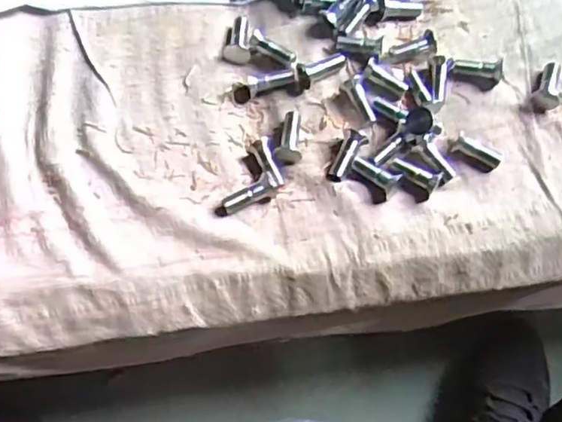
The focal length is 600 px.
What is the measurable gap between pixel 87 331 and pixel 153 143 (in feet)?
0.440

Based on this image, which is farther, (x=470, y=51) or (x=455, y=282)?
(x=470, y=51)

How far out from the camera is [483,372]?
2.015ft

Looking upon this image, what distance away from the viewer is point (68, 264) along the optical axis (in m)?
0.392

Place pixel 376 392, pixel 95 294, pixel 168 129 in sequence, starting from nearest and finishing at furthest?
pixel 95 294 → pixel 168 129 → pixel 376 392

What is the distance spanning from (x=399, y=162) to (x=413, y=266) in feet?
0.236

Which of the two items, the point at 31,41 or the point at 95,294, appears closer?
the point at 95,294

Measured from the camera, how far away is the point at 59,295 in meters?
0.385

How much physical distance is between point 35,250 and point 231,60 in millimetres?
195

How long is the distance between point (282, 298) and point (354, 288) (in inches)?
1.97

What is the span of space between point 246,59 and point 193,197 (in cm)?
11.9

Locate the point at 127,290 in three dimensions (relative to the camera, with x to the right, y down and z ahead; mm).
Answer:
(-97, 50, 385)

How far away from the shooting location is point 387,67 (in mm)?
450

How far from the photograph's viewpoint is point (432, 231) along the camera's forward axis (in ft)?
1.323

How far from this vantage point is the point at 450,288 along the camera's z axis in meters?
0.420

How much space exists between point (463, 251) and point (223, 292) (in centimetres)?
16.5

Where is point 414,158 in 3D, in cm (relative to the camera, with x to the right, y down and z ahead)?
(9.4, -3.7, 41.9)

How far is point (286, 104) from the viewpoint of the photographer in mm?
443

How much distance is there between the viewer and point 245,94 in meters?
0.444

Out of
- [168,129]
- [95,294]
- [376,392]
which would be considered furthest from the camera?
[376,392]

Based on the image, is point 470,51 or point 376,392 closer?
point 470,51

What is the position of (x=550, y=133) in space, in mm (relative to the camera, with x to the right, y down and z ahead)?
(198, -57, 433)

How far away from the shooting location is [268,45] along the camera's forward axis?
446 millimetres
